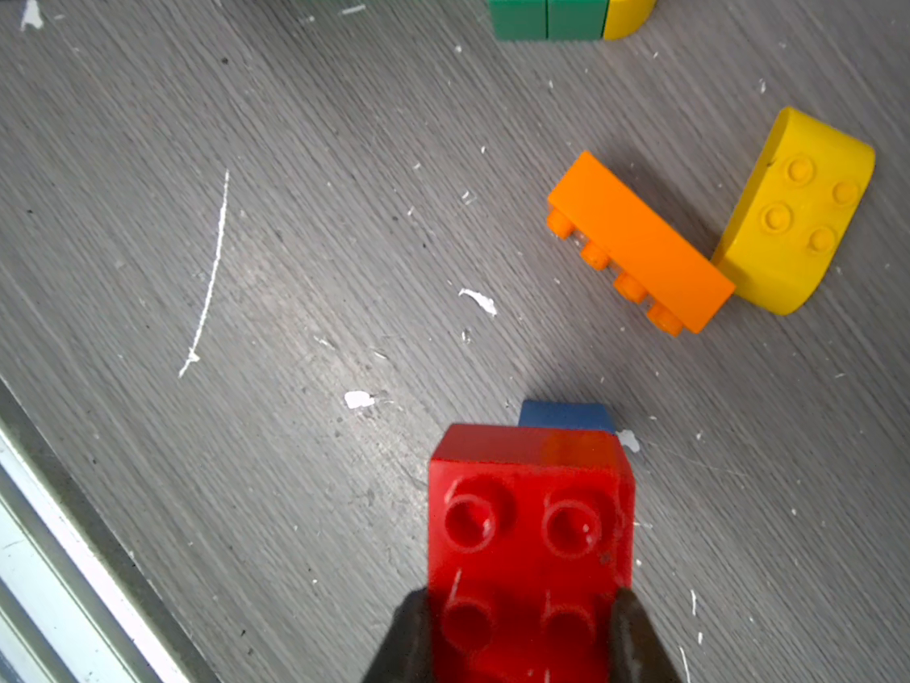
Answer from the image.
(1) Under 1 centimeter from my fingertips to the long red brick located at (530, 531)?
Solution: no
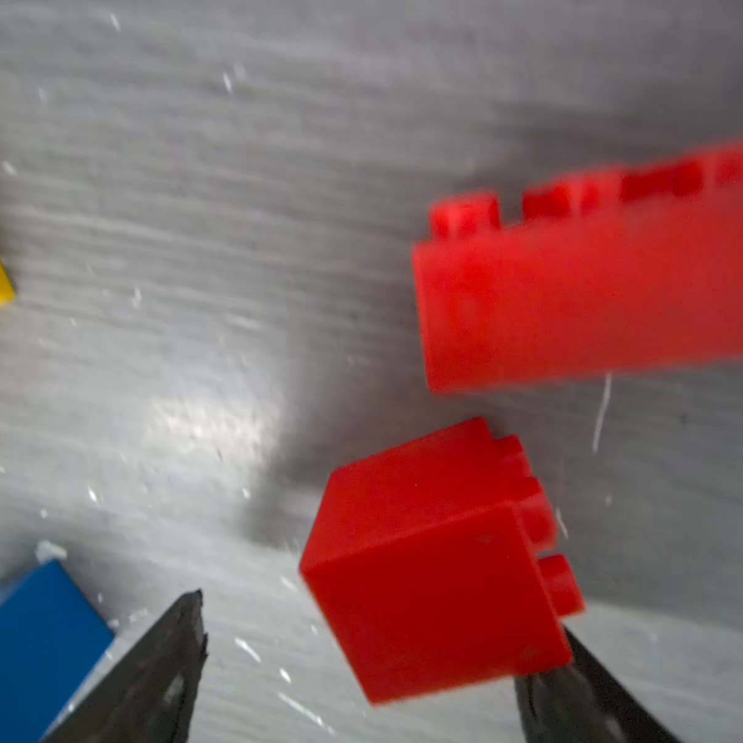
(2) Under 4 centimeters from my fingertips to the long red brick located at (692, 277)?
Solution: no
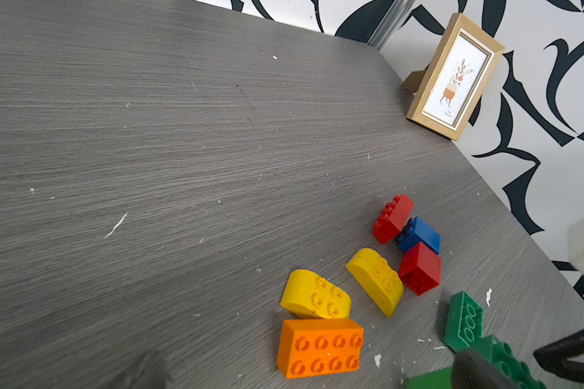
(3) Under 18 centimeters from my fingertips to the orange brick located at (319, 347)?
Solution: yes
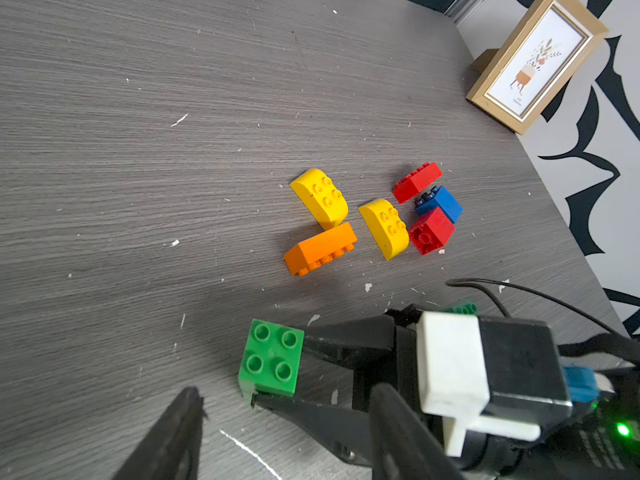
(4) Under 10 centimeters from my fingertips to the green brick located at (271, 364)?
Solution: yes
